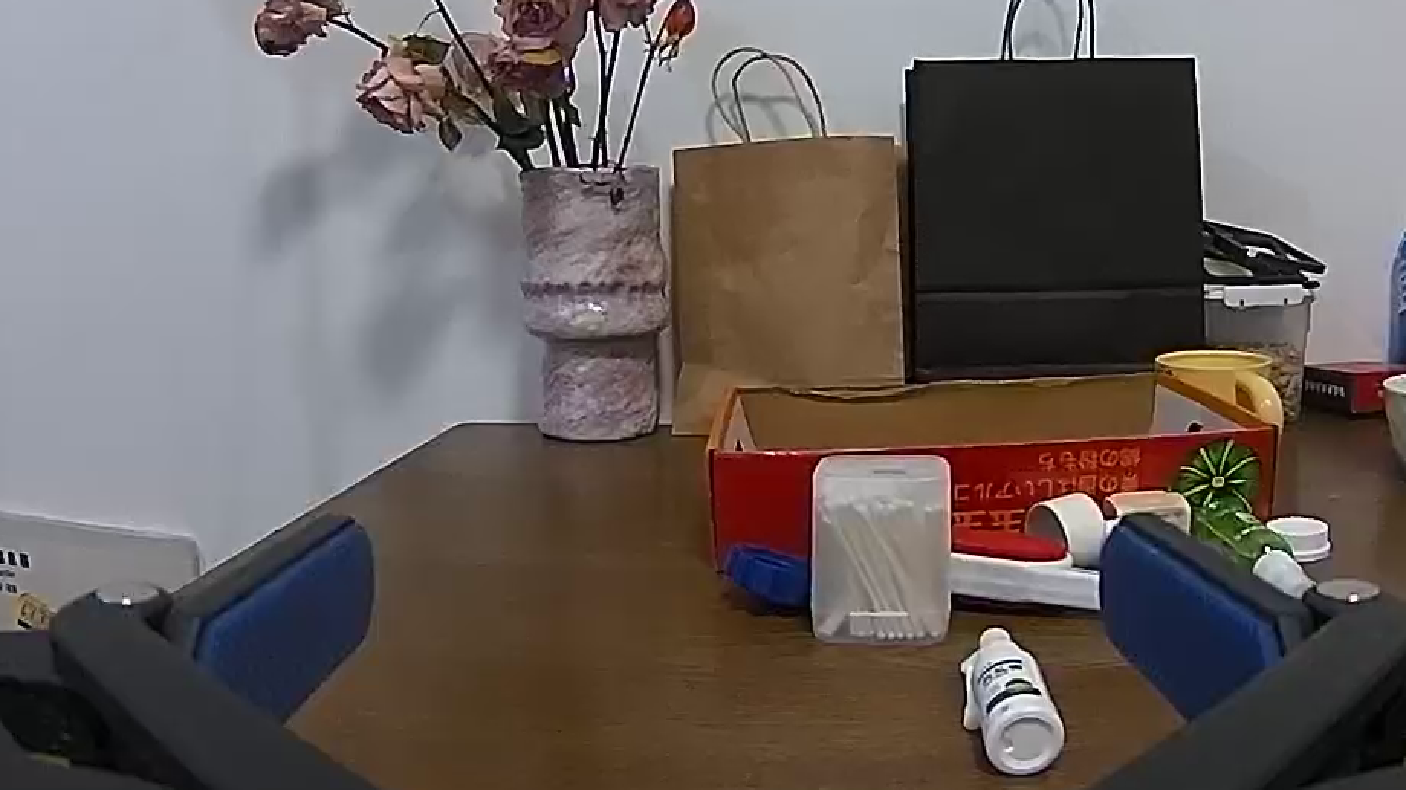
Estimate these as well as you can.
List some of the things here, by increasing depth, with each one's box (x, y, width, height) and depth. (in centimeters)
white bottle: [961, 626, 104, 149]; 38.1 cm
clear plastic container: [812, 454, 139, 189]; 50.4 cm
red cardboard box: [708, 374, 570, 187]; 83.8 cm
clear plastic container: [1206, 283, 108, 137]; 92.8 cm
marble flower vase: [520, 167, 149, 275]; 97.2 cm
brown paper bag: [671, 47, 232, 387]; 101.4 cm

